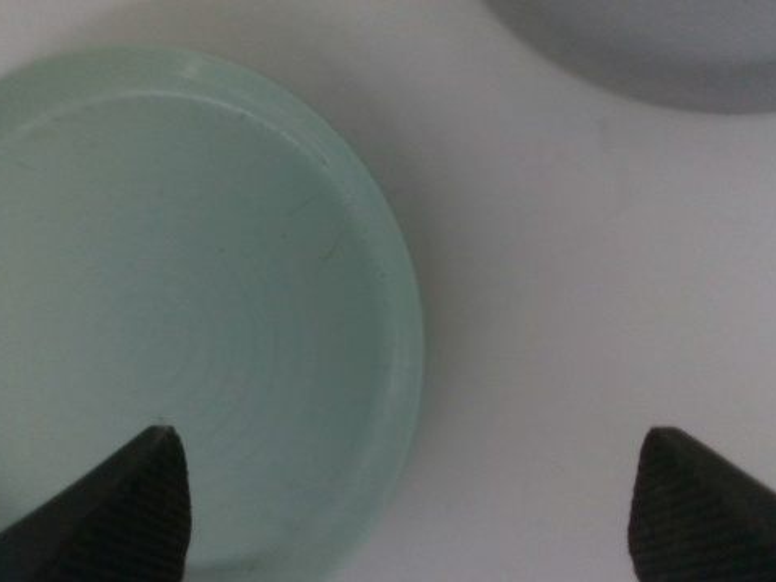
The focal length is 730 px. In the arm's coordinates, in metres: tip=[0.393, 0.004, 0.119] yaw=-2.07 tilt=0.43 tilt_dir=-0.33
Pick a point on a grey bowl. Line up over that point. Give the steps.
Grey bowl: at (694, 47)
Spot straight below the gripper: (415, 423)
Offset right in the picture ≈ 0.088 m
Offset up in the picture ≈ 0.117 m
Picture right, in the arm's axes = (cos(yaw), sin(yaw)) = (cos(-2.07), sin(-2.07)) = (-0.479, -0.878)
Picture up, in the arm's axes = (-sin(yaw), cos(yaw)) = (0.878, -0.479)
Move = offset right × picture right + offset up × picture up = 0.088 × (-0.479, -0.878) + 0.117 × (0.878, -0.479) = (0.061, -0.133) m
Goal = tip + move = (0.393, 0.004) + (0.061, -0.133) = (0.454, -0.129) m
Distance to move = √(0.061² + (-0.133)²) = 0.146 m
Lined up before the move (within 0.02 m)? 0.146 ≥ 0.02, so no
